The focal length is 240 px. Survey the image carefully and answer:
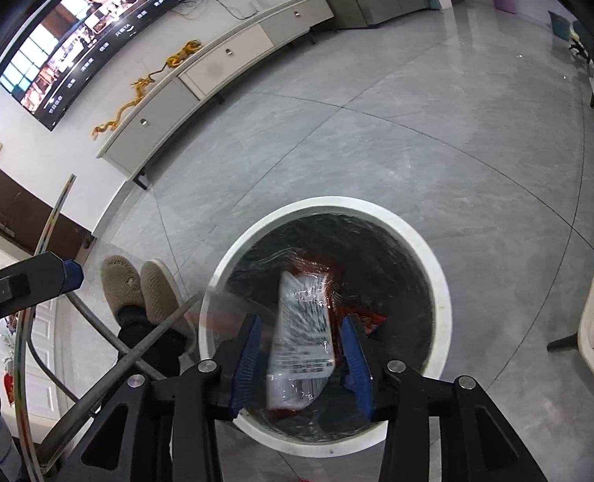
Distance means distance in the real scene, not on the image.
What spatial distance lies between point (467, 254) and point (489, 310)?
0.386 feet

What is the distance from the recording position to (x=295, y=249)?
29.2 centimetres

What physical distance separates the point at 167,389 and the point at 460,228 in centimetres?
51.6

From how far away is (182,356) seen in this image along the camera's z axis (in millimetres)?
561

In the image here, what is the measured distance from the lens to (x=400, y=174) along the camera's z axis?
1.740 feet

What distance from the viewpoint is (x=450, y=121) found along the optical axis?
53.6 centimetres

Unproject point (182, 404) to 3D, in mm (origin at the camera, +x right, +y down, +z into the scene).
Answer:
(-34, 47, 54)

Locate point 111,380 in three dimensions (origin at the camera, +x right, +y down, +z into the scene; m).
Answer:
(-0.256, 0.183, 0.218)

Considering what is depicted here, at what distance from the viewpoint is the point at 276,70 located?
1.259 metres

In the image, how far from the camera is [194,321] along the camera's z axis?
0.593 m

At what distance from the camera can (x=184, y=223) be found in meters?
0.846

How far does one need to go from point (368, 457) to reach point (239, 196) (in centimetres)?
76.9

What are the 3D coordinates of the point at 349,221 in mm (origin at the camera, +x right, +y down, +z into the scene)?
(53, -20, 240)

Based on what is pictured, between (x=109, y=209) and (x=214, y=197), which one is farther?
(x=109, y=209)

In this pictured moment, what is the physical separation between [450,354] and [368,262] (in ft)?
0.779

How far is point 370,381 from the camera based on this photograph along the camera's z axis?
2.71 inches

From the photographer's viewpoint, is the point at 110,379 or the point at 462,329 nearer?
the point at 110,379

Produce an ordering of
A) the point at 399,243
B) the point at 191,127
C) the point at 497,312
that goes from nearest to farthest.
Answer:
1. the point at 399,243
2. the point at 497,312
3. the point at 191,127

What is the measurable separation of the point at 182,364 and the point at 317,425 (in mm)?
542

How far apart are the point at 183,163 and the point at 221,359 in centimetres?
127.5

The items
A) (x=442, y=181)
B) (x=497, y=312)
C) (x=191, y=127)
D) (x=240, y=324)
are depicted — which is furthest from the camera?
(x=191, y=127)

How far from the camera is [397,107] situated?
645 millimetres

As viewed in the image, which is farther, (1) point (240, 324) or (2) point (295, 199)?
(2) point (295, 199)
